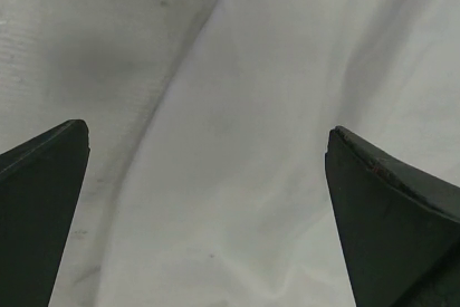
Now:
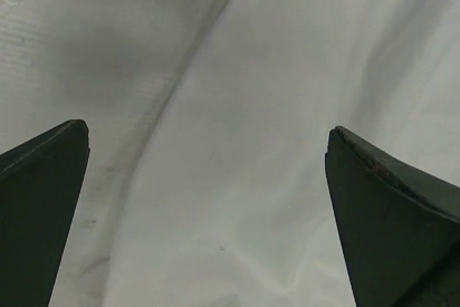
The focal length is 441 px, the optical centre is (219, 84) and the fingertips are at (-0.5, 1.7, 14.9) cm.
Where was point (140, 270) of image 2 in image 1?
[131, 279]
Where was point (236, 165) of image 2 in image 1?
[224, 171]
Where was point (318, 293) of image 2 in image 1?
[307, 297]
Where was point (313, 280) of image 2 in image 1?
[301, 285]
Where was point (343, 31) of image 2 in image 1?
[322, 40]
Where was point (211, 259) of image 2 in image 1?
[201, 266]
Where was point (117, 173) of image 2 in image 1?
[107, 184]
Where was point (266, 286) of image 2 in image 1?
[255, 291]
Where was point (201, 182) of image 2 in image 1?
[190, 188]
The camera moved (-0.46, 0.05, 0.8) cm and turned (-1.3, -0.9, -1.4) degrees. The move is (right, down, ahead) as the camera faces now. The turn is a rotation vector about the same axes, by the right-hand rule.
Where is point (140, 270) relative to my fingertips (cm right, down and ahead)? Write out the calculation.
Match in image 1: (131, 279)
Lens distortion: small
Corrected for the turn = (131, 279) rotated by (1.3, 0.9, 1.4) degrees = (134, 264)
Parallax in x = 134 − 140 = -6 px, too small to triangulate
Estimated depth ≈ 24.5 cm
Right of the camera = (x − centre x) × depth / focal length = (140 − 219) × 24.5 / 441 = -4.4 cm
Down from the camera = (y − centre y) × depth / focal length = (270 − 84) × 24.5 / 441 = 10.3 cm
Offset = (right, down, depth) − fingertips = (-4.4, 10.3, 24.5) − (-0.5, 1.7, 14.9) = (-3.9, 8.6, 9.6) cm
Is that point where the fingertips would close? no
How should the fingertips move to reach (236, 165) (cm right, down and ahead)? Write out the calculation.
Match in image 1: (224, 171)
Lens distortion: small
Corrected for the turn = (224, 171) rotated by (1.3, 0.9, 1.4) degrees = (229, 161)
Parallax in x = 229 − 236 = -7 px, too small to triangulate
Estimated depth ≈ 23.3 cm
Right of the camera = (x − centre x) × depth / focal length = (236 − 219) × 23.3 / 441 = 0.9 cm
Down from the camera = (y − centre y) × depth / focal length = (165 − 84) × 23.3 / 441 = 4.3 cm
Offset = (right, down, depth) − fingertips = (0.9, 4.3, 23.3) − (-0.5, 1.7, 14.9) = (1.4, 2.6, 8.4) cm
Is that point where the fingertips would close? no
